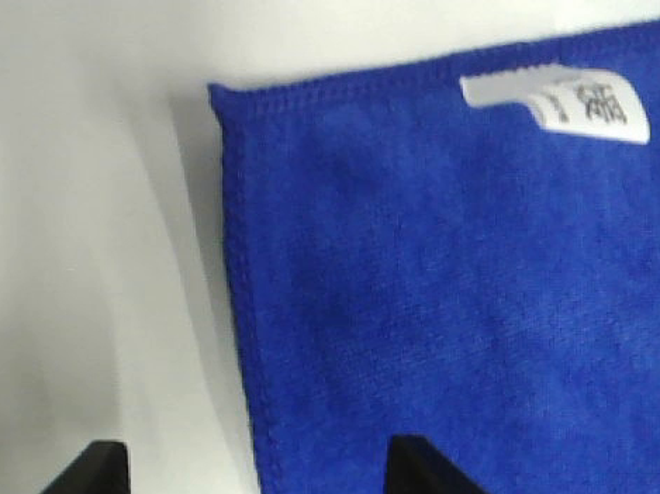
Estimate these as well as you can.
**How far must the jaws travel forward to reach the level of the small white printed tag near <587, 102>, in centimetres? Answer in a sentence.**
The gripper's remaining advance to be level with the small white printed tag near <587, 102> is 6.4 cm.

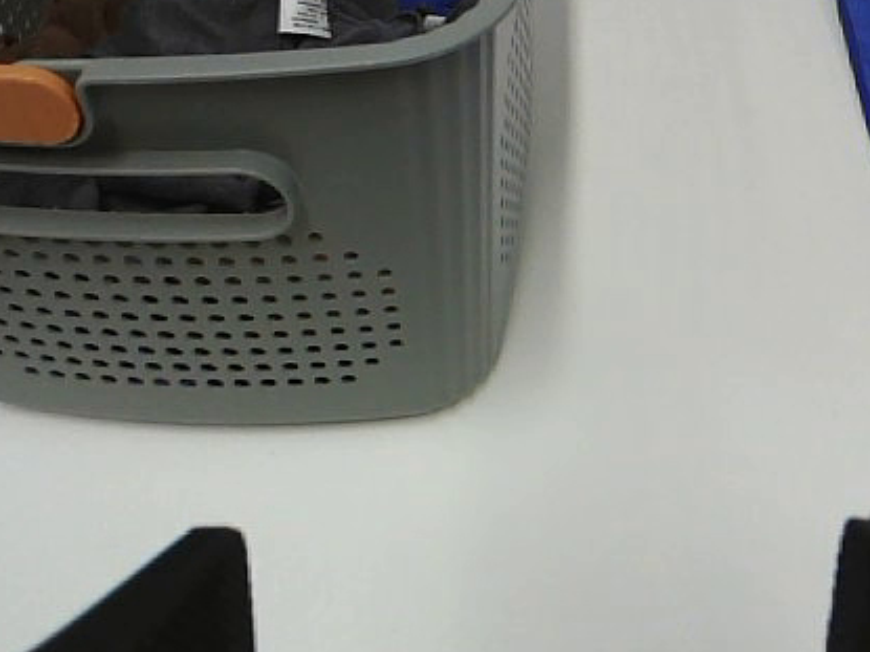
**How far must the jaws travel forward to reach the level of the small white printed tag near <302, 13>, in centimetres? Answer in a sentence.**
The gripper's remaining advance to be level with the small white printed tag near <302, 13> is 43.3 cm.

